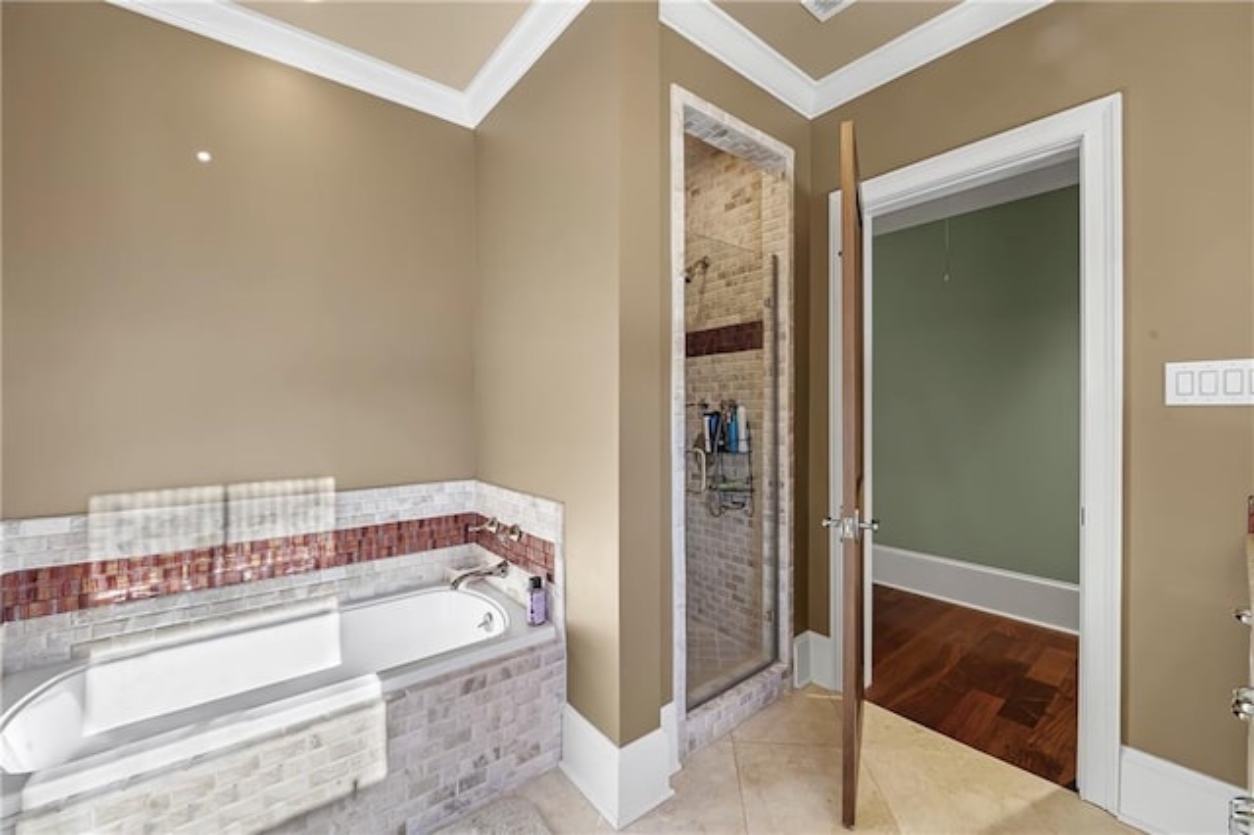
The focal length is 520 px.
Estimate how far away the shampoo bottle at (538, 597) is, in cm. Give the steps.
Edge pixels: (535, 575), (538, 626)
True size ≈ 20.1 cm
Size in pixels = √((538 − 535)² + (626 − 575)²) = 51 px
Distance = focal length × true size / size in pixels = 520 × 20.1 / 51 = 204.9 cm
